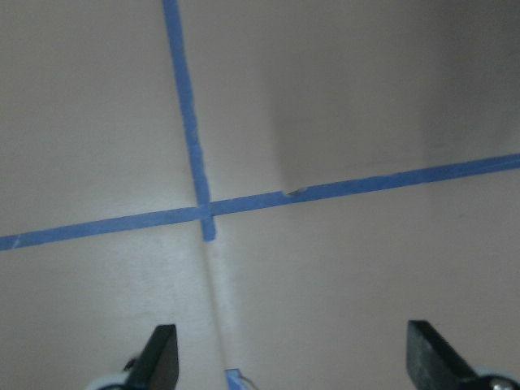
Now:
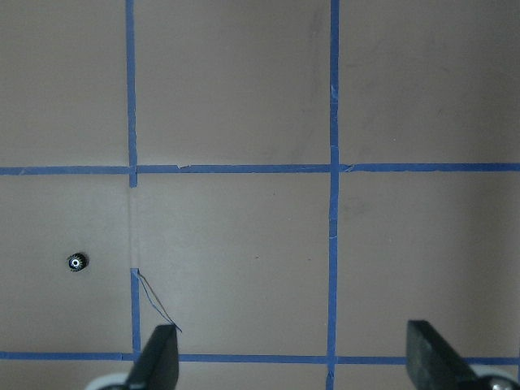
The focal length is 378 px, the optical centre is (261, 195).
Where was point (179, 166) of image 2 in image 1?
[285, 193]
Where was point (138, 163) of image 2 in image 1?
[213, 199]
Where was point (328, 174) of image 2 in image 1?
out of view
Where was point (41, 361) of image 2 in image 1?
out of view
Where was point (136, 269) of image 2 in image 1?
[235, 370]
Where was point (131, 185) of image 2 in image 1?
[206, 238]
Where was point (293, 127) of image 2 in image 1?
[489, 89]
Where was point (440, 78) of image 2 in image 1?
out of view
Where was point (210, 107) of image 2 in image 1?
[329, 77]
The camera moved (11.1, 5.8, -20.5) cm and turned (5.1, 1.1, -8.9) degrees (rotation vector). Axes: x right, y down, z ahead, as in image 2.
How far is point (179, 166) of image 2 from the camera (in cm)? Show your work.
Match in image 1: (285, 193)
Lens distortion: small
Without the rotation = (285, 193) rotated by (-5.1, -1.1, 8.9) degrees = (275, 230)
Parallax in x = 275 − 179 = 96 px
Pixels from centre = 275 − 261 = 14 px
Depth = (focal length × move right − pixels from centre × move ahead) / parallax = (378 × 11.1 − 14 × (-20.5)) / 96 = (4195.8 − (-287)) / 96 = 4482.8 / 96 = 46.7 cm
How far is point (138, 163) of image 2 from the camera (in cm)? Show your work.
Match in image 1: (213, 199)
Lens distortion: small
Without the rotation = (213, 199) rotated by (-5.1, -1.1, 8.9) degrees = (203, 225)
Parallax in x = 203 − 138 = 65 px
Pixels from centre = 203 − 261 = -58 px
Depth = (focal length × move right − pixels from centre × move ahead) / parallax = (378 × 11.1 − (-58) × (-20.5)) / 65 = (4195.8 − 1189) / 65 = 3006.8 / 65 = 46.3 cm
